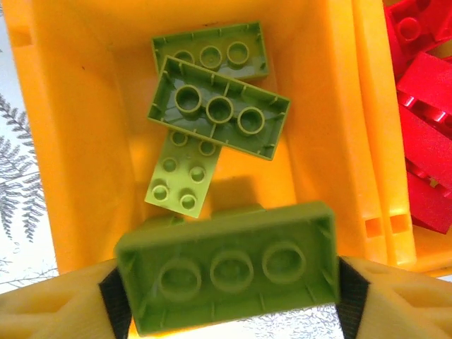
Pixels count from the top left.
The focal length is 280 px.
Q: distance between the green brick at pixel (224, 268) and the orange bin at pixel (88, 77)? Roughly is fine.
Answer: 10 cm
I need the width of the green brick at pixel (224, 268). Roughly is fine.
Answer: 3 cm
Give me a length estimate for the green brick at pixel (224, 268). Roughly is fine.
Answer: 6 cm
